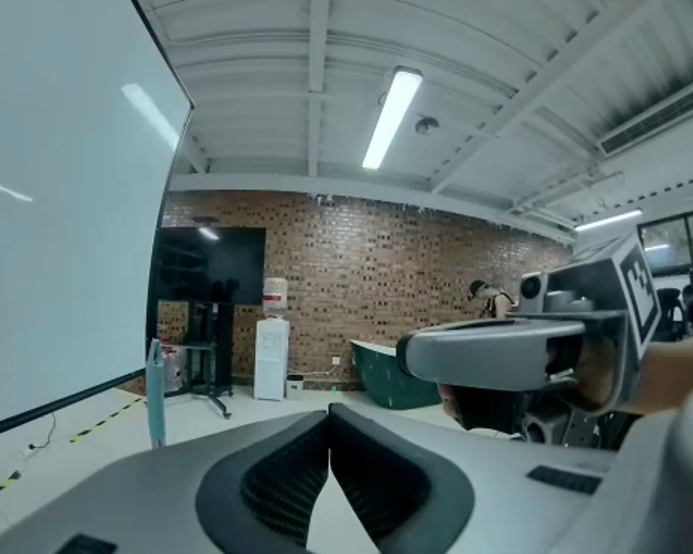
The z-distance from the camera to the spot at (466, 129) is 193.4 centimeters.
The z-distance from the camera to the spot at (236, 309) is 237.3 centimeters.
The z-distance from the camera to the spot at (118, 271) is 37.2 centimeters.
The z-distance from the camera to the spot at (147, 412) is 123.7 centimeters.
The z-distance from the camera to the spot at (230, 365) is 220.5 centimeters.
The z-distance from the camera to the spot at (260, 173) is 258.1 centimeters.
